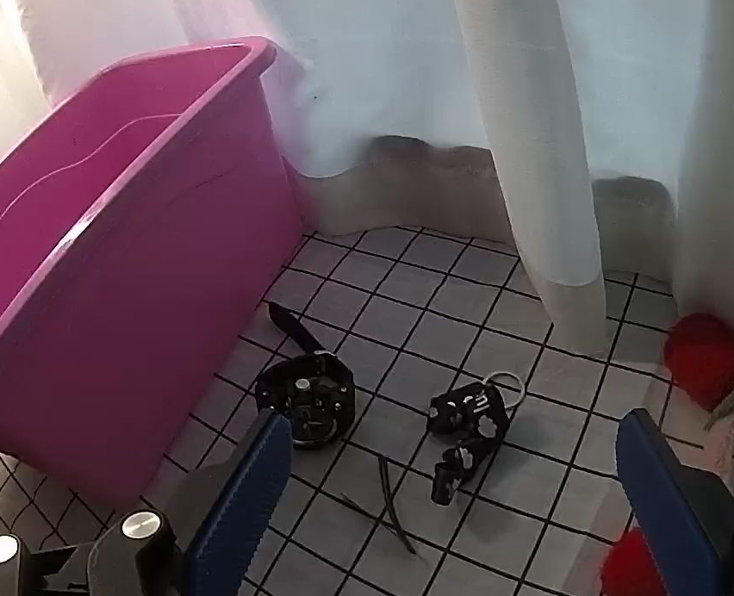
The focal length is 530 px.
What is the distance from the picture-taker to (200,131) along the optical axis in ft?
1.036

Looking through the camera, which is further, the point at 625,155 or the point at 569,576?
the point at 625,155

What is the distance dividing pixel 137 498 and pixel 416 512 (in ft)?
0.704

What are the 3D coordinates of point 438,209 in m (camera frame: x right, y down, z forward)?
(0.059, -0.075, 0.442)

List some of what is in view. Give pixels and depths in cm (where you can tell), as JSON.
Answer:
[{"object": "pink tub", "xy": [125, 327], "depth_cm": 31.5}, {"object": "black watch", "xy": [310, 388], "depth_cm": 32.5}, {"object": "black keyring charm", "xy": [469, 422]}, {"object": "white curtains", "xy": [538, 9], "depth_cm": 18.7}]

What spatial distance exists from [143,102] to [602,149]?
0.430m

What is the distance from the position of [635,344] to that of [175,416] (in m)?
0.342

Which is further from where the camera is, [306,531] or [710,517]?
[306,531]

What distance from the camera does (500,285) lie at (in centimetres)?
40.1

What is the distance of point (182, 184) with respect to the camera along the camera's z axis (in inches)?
12.95

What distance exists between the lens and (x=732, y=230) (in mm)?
243

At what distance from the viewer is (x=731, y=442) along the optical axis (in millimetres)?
243

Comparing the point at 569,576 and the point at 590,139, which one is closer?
the point at 569,576

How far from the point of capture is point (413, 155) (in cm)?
41.5

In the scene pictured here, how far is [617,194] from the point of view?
0.334 meters

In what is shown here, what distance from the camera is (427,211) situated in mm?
450

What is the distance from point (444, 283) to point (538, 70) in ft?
0.747

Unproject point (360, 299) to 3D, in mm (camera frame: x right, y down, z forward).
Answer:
(-5, 1, 429)
